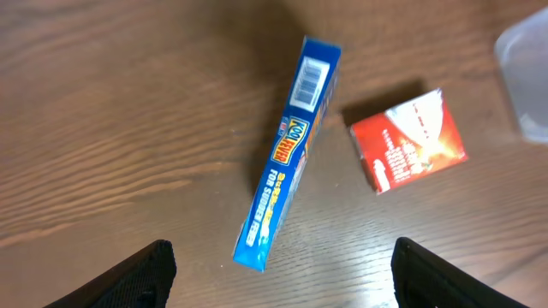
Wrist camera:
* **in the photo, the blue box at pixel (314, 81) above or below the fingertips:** Above.
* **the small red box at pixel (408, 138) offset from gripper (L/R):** Right 12 centimeters.
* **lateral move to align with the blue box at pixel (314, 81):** Right 3 centimeters.
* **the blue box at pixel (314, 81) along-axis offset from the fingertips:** 12 centimeters.
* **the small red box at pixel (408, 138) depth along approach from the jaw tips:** 16 centimeters.
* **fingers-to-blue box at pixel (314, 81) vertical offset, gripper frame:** Up 3 centimeters.
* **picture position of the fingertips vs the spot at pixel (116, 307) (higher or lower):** Higher.
